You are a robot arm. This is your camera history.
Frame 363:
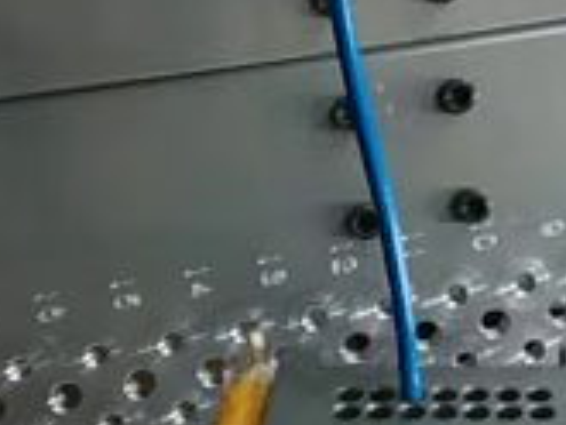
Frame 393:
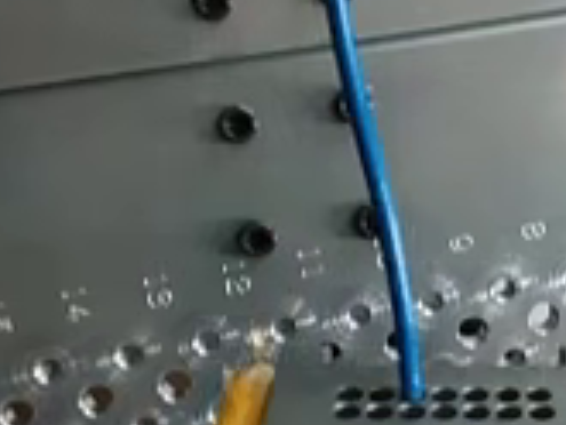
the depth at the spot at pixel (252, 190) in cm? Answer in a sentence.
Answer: The estimated depth of the spot at pixel (252, 190) from the camera is 26.9 cm.
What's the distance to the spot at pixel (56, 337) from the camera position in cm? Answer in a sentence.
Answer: Seen from the camera, the spot at pixel (56, 337) lies at a depth of 27.3 cm.
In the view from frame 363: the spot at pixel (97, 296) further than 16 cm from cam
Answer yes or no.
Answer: Yes
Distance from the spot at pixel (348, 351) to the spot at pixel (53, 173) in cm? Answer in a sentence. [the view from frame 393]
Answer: The distance separating the spot at pixel (53, 173) and the spot at pixel (348, 351) is roughly 8.7 cm.
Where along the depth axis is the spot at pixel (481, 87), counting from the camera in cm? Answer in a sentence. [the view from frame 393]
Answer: Relative to the camera, the spot at pixel (481, 87) sits at a depth of 26.6 cm.
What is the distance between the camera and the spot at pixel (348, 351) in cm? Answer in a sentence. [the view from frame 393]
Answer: The range from the camera to the spot at pixel (348, 351) is 27.4 cm.
